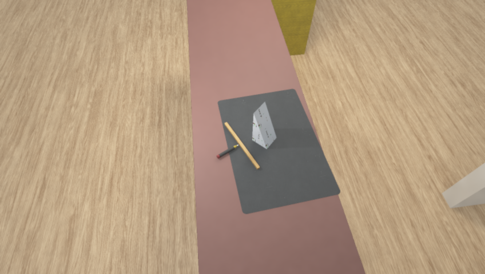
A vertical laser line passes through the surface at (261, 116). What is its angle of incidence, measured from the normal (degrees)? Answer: 67
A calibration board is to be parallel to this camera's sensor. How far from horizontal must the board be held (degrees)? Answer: 35
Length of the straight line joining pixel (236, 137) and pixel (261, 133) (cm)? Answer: 13
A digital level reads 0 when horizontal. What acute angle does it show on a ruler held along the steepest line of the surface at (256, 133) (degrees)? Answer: 90
